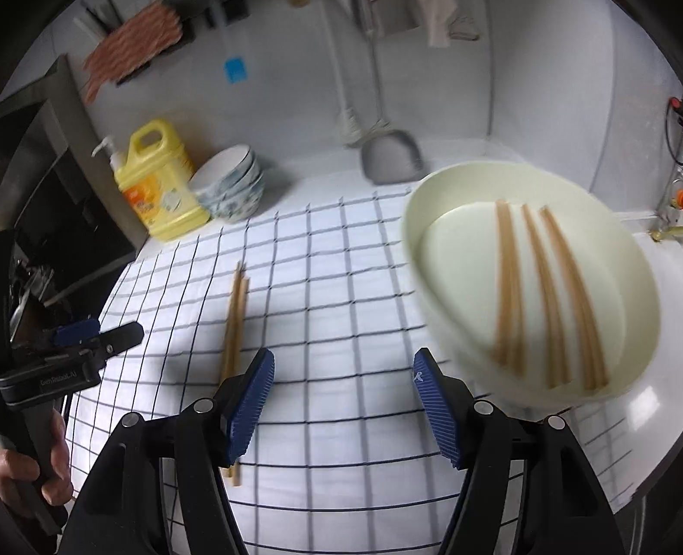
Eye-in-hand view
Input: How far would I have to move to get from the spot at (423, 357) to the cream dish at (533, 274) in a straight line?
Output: roughly 20.0 cm
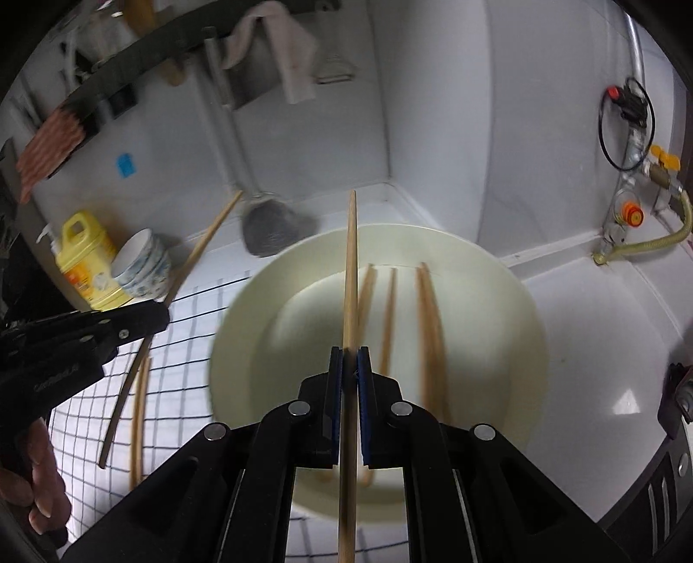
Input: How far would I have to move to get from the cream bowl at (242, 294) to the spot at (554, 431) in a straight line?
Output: roughly 34.7 cm
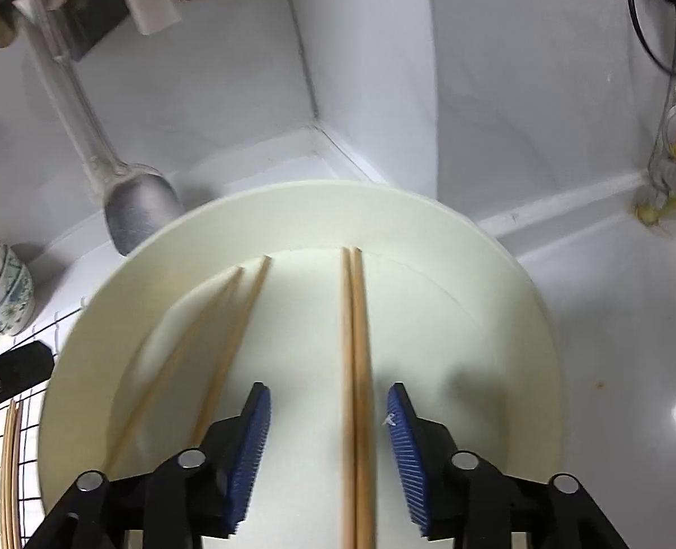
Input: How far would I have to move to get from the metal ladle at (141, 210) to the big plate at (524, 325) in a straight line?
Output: roughly 34.6 cm
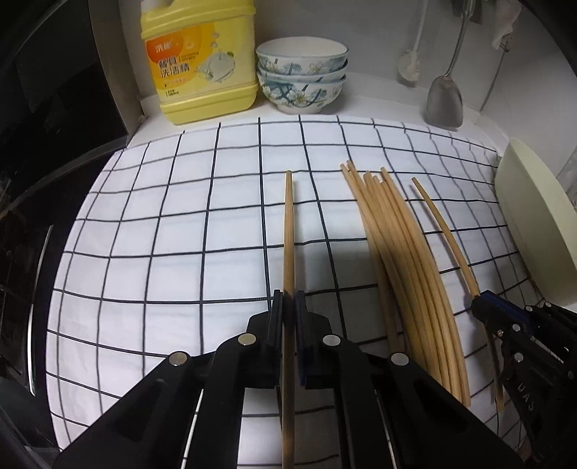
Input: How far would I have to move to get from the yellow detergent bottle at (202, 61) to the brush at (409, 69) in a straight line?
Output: roughly 33.6 cm
